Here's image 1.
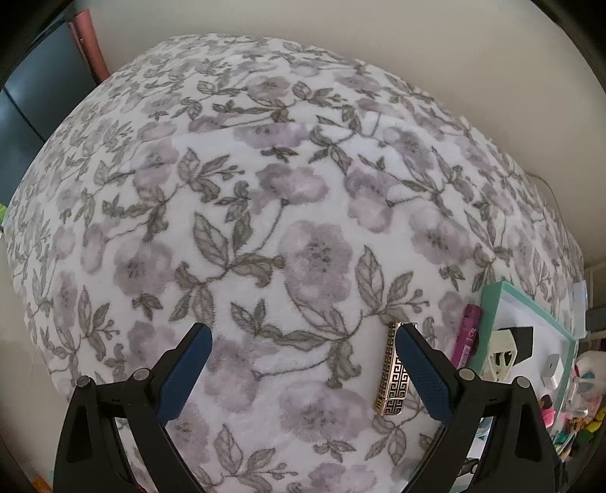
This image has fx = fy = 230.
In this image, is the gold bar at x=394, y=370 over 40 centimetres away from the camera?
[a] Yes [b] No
[b] No
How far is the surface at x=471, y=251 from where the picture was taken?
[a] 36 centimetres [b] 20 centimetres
[b] 20 centimetres
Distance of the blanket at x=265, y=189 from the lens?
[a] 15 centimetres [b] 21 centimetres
[b] 21 centimetres
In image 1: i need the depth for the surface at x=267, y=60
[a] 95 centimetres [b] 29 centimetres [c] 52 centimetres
[b] 29 centimetres
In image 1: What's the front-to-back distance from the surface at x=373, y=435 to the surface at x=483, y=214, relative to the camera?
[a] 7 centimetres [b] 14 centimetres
[a] 7 centimetres
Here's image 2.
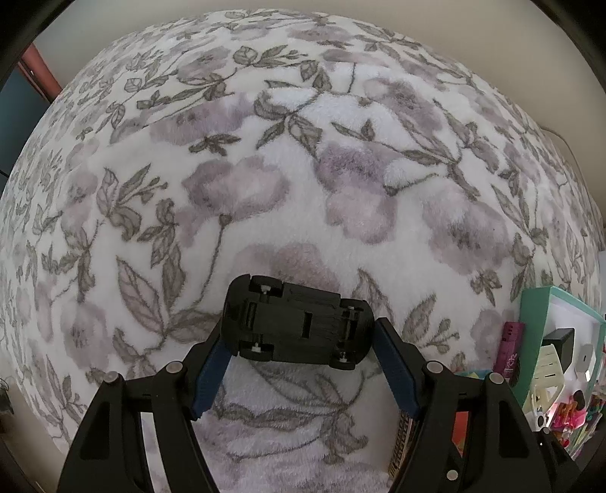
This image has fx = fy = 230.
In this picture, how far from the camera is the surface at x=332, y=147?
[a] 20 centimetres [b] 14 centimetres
[b] 14 centimetres
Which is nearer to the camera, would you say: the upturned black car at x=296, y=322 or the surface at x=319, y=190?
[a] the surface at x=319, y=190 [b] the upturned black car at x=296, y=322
[b] the upturned black car at x=296, y=322
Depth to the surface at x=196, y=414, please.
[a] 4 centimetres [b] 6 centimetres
[b] 6 centimetres
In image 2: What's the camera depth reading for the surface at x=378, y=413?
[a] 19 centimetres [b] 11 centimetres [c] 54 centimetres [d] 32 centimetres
[b] 11 centimetres
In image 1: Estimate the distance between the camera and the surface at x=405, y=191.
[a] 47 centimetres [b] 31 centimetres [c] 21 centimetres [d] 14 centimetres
[c] 21 centimetres
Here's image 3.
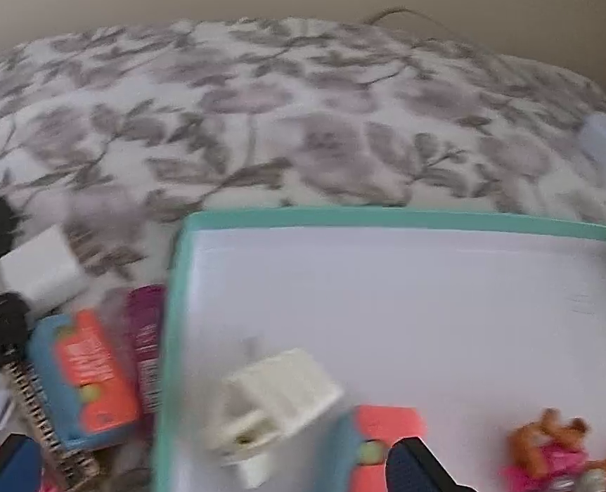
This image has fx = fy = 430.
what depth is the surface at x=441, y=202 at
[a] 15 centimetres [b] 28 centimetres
[b] 28 centimetres
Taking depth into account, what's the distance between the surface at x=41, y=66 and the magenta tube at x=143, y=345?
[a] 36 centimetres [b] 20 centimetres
[a] 36 centimetres
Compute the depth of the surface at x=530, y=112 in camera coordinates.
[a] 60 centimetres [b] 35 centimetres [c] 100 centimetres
[b] 35 centimetres
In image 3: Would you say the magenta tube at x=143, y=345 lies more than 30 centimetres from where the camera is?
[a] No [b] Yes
[a] No
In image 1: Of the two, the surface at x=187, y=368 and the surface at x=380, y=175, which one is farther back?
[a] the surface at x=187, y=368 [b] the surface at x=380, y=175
[b] the surface at x=380, y=175
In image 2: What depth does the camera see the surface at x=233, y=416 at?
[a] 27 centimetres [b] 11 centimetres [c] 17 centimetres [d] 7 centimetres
[b] 11 centimetres
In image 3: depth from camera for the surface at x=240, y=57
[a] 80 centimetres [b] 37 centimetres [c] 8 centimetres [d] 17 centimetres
[b] 37 centimetres
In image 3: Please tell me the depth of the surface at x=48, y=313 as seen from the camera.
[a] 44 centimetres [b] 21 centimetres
[b] 21 centimetres
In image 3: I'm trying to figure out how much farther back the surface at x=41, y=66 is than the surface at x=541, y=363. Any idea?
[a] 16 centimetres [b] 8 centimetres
[a] 16 centimetres
